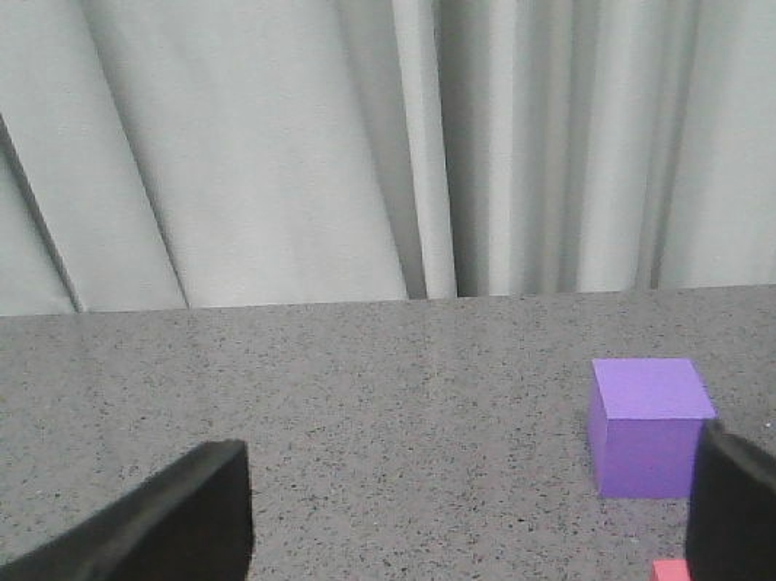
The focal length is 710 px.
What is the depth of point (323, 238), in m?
0.618
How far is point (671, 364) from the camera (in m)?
0.440
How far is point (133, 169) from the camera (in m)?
0.575
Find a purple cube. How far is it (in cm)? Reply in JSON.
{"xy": [648, 404], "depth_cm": 40.6}
